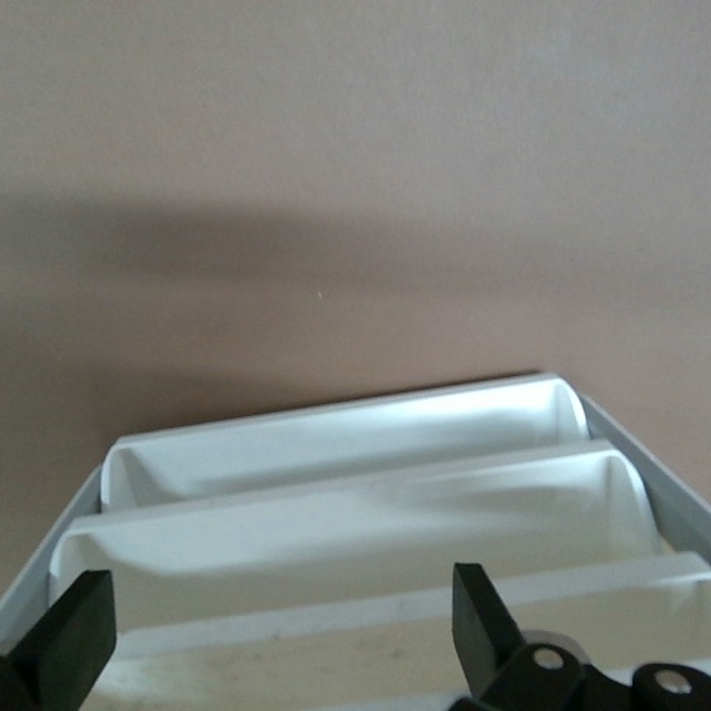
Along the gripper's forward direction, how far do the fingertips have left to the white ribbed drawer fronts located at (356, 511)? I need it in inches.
Approx. 3.5 inches.

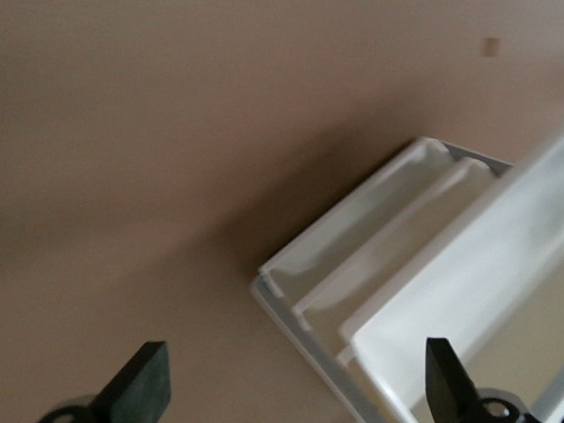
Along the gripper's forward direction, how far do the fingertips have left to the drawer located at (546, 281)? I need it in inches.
Approx. 8.1 inches.

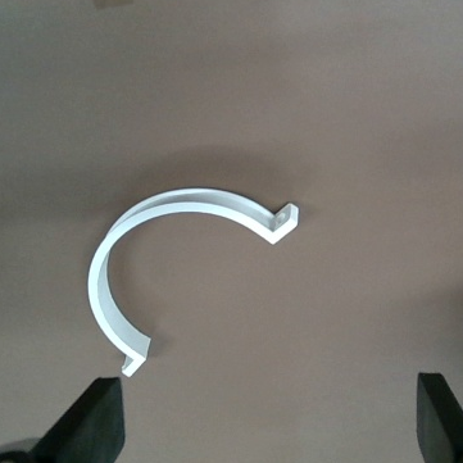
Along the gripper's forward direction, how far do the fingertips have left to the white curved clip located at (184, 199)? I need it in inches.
Approx. 7.8 inches.

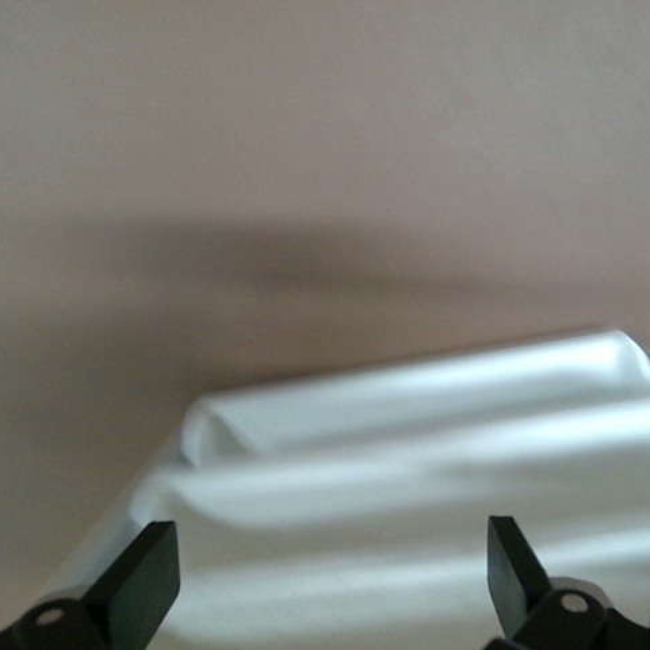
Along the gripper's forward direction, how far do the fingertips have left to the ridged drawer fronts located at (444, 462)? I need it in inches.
Approx. 2.8 inches.

